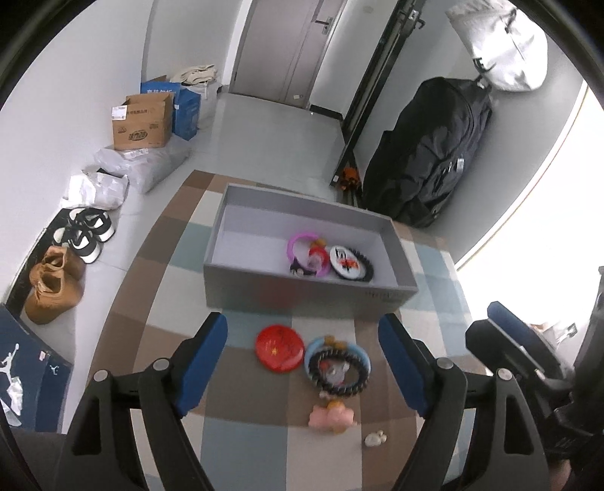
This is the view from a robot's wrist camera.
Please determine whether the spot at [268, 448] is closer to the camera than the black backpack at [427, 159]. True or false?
True.
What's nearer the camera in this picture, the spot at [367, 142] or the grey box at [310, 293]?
The grey box at [310, 293].
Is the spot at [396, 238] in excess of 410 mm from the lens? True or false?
False.
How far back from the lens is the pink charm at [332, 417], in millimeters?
139 mm.
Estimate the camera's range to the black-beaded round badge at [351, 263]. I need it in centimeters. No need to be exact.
25 cm.
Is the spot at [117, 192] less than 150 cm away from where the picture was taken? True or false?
True.
